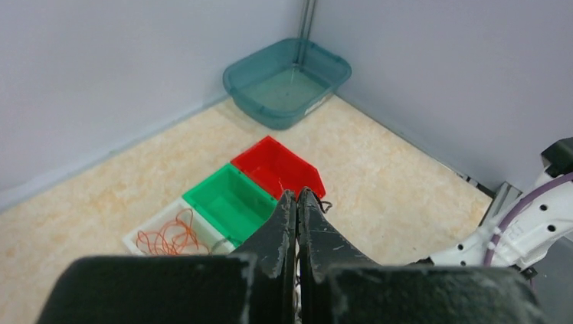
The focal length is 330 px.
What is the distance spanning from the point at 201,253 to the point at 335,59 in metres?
0.69

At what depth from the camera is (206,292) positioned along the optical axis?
3.4 centimetres

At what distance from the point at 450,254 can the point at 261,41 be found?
77.1 cm

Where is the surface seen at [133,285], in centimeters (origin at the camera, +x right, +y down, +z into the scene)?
(-1.5, 1.2, 3.4)

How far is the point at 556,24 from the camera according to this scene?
622 millimetres

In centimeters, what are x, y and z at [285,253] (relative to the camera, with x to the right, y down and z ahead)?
(0.0, 2.3, 8.4)

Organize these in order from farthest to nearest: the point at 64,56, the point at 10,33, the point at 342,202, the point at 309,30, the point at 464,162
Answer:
the point at 309,30 > the point at 464,162 > the point at 342,202 > the point at 64,56 > the point at 10,33

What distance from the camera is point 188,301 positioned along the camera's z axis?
3.3 centimetres

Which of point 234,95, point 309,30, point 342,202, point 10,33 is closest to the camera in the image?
point 10,33

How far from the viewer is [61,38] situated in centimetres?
55.6

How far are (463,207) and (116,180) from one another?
80.4 centimetres

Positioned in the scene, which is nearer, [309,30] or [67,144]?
[67,144]

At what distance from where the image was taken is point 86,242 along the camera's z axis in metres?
0.62

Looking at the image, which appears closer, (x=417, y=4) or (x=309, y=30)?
(x=417, y=4)

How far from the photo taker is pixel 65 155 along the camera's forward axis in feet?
2.31

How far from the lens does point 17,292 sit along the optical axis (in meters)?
0.56

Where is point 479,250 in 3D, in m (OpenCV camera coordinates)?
(0.218, 0.100, 0.366)

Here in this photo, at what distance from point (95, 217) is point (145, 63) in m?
0.33

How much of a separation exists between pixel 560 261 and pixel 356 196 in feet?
1.58

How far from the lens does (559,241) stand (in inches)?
29.95

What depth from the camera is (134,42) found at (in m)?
0.66

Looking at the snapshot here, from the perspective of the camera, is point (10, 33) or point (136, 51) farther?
point (136, 51)

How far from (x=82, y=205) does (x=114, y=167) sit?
0.10 m
